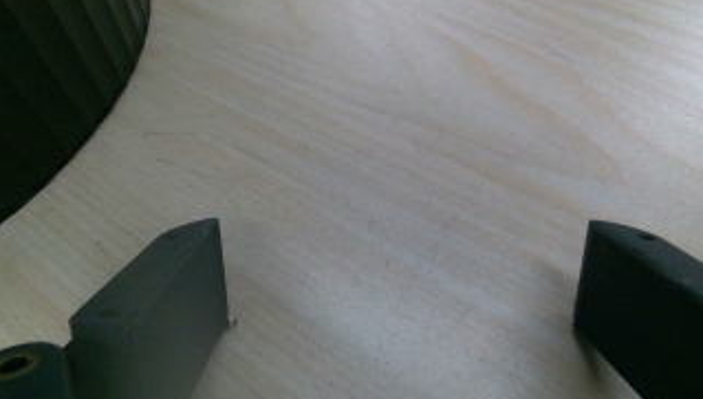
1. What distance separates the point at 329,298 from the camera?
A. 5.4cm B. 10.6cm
B. 10.6cm
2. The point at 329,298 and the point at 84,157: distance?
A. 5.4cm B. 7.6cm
B. 7.6cm
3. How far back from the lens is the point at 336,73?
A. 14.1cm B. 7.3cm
A. 14.1cm
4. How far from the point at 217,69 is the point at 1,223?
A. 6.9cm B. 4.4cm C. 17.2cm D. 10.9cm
A. 6.9cm
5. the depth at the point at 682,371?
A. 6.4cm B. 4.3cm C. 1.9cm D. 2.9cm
A. 6.4cm
